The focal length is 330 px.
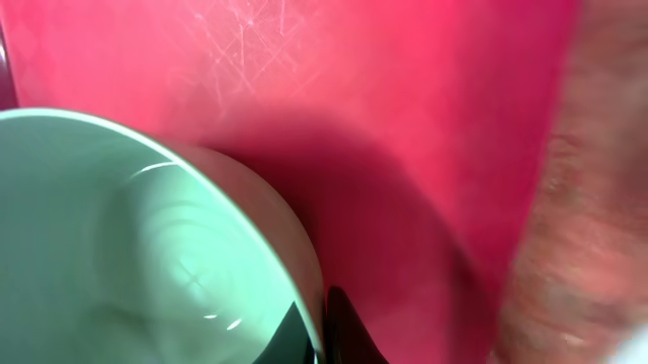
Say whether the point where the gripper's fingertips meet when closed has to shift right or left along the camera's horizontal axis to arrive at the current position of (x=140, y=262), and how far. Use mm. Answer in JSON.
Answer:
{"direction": "left", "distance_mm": 68}

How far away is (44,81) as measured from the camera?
134mm

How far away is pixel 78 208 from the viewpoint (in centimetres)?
11.1

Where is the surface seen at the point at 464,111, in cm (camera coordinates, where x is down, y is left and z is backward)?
(-1.8, -3.7, -8.5)

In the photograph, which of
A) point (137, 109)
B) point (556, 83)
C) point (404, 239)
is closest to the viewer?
point (556, 83)

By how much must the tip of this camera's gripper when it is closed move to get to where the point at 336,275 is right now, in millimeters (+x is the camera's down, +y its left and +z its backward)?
(-3, -6, -17)

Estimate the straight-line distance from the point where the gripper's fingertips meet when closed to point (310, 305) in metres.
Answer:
0.02

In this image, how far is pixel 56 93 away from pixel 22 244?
67mm

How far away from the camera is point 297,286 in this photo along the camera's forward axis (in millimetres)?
73

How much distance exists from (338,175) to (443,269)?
1.68 inches

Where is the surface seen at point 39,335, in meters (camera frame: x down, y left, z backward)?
(0.050, 0.091, -0.105)

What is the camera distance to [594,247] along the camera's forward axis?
84 millimetres

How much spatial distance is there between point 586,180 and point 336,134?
0.07m

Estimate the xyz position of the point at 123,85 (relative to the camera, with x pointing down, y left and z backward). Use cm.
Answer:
(-3.6, 7.4, -12.1)

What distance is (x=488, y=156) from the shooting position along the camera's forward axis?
0.283 ft

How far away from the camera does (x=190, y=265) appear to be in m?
0.12

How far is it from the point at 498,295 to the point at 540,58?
0.07 metres

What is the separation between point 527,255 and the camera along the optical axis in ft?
0.29

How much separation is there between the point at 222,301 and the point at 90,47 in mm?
107

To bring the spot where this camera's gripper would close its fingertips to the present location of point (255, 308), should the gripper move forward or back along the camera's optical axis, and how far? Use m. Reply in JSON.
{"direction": "forward", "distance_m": 0.022}

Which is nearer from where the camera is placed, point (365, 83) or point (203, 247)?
point (365, 83)

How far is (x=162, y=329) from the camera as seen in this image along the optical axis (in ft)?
0.41

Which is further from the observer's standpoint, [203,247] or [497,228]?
[203,247]

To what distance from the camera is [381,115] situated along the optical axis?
0.304 feet

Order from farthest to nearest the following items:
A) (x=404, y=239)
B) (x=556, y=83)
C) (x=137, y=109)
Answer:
(x=137, y=109) → (x=404, y=239) → (x=556, y=83)

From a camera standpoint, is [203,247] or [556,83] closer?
[556,83]

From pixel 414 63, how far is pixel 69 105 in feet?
0.45
